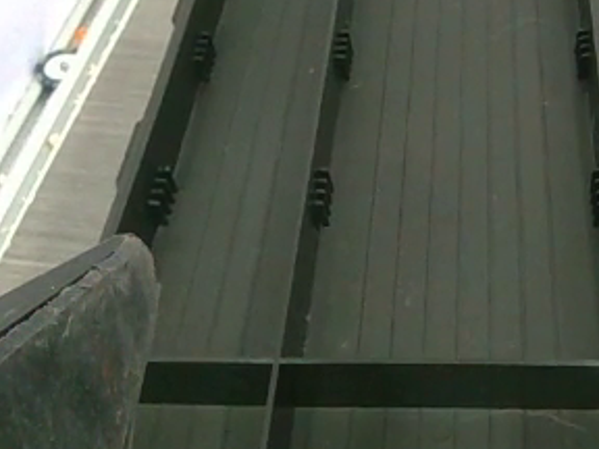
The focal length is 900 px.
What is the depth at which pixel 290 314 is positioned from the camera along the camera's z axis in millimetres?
256

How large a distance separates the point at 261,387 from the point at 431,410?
0.047 meters

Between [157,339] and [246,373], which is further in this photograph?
[157,339]

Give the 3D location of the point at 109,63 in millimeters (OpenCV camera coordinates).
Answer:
(-123, -108, 617)

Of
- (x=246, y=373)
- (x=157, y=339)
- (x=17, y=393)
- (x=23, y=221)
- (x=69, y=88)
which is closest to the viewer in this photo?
(x=17, y=393)

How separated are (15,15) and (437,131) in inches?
16.48

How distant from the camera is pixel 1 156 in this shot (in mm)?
629

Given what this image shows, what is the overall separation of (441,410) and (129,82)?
0.414 m

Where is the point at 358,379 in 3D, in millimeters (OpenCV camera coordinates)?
(17, 41, 244)

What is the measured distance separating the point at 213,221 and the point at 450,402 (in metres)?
0.102

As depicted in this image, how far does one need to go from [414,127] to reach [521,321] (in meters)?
0.087

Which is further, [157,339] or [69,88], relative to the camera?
[69,88]

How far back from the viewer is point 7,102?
644mm

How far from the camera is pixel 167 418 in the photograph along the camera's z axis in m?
0.262

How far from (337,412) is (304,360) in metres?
0.023

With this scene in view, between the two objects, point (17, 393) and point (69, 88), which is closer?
point (17, 393)

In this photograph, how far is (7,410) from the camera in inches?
4.27

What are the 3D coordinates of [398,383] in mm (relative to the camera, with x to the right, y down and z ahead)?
(27, 43, 244)

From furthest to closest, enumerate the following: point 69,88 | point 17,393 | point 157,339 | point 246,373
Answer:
point 69,88
point 157,339
point 246,373
point 17,393

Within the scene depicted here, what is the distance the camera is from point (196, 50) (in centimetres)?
34.3

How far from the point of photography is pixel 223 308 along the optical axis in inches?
11.08

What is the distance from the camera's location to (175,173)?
0.318 meters

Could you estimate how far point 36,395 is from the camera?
0.381 ft
